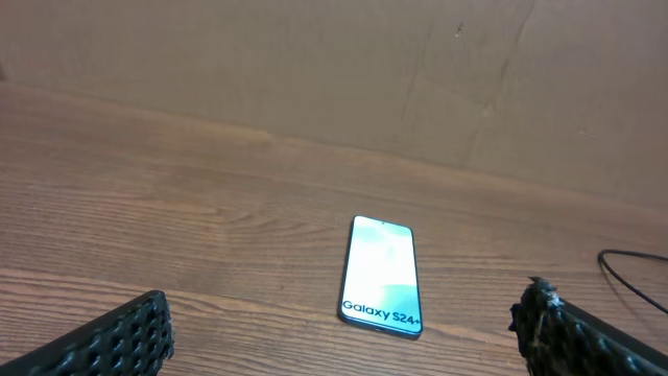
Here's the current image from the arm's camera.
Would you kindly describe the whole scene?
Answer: A flat rectangular item with a pale face and dark edges lies on a brown wood-grain surface, with a plain wall-like area behind it. Dark gripper fingers show at the lower left and lower right, and a thin black cable is at the right edge.
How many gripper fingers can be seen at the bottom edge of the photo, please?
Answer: There are two gripper fingers visible.
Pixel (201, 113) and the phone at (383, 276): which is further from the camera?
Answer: Pixel (201, 113) is the more distant one.
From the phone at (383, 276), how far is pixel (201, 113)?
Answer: roughly 41.3 cm
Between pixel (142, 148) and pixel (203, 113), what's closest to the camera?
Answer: Should be pixel (142, 148).
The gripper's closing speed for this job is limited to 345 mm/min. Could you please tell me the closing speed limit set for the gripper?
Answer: The gripper's closing speed limit is 345 mm/min.
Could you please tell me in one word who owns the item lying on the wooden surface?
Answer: Unknown
